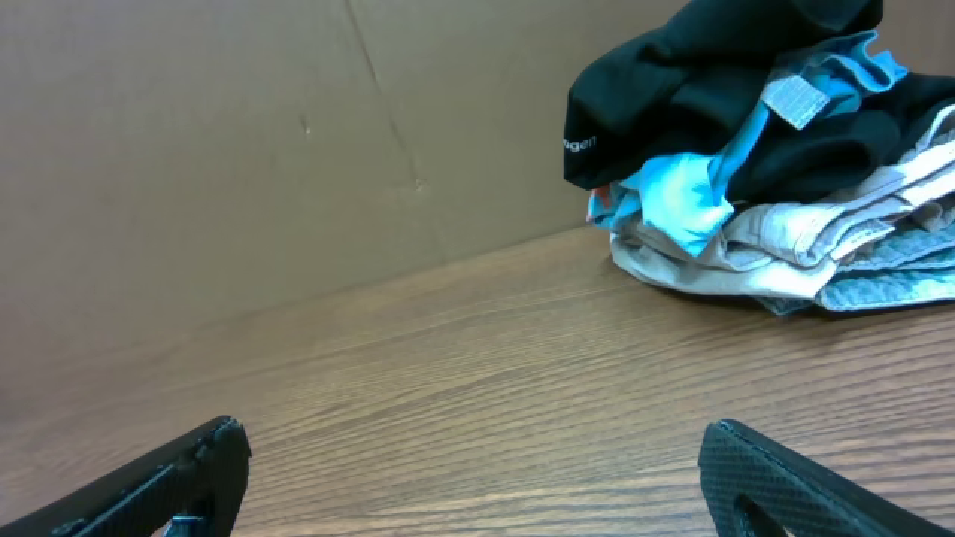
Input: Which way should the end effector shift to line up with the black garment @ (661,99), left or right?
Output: right
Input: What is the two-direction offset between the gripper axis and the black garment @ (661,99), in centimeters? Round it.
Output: 14 centimeters to the right, then 4 centimeters up
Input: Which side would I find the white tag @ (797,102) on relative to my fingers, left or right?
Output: right
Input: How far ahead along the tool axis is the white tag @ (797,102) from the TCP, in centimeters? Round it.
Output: 30 centimeters
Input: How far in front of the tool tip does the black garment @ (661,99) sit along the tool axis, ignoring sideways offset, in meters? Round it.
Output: 0.30 meters
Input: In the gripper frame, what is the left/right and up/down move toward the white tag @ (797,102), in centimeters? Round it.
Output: 23 centimeters to the right, then 4 centimeters up
